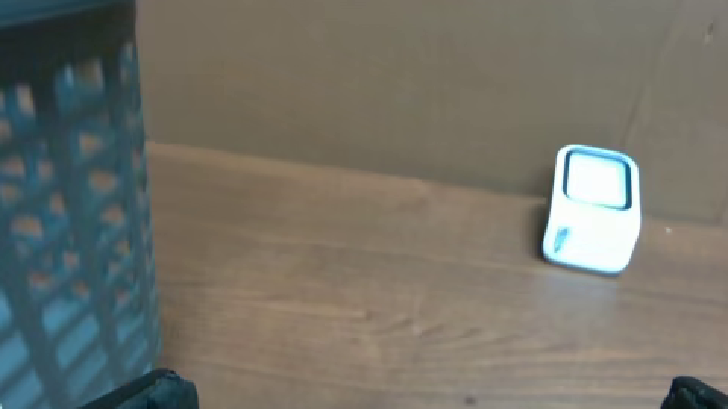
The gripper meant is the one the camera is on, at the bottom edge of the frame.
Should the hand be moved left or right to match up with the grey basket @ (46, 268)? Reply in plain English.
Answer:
In the photo, the grey basket @ (46, 268) is found to the left of the gripper.
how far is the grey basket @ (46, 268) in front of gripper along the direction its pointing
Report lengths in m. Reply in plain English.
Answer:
Projected onto the approach axis, the distance from the fingertips to the grey basket @ (46, 268) comes to 0.102 meters.
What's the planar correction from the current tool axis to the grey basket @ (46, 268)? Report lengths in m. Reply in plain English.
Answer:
The sideways and vertical offset from the gripper's axis to the grey basket @ (46, 268) is 0.155 meters left and 0.033 meters down.
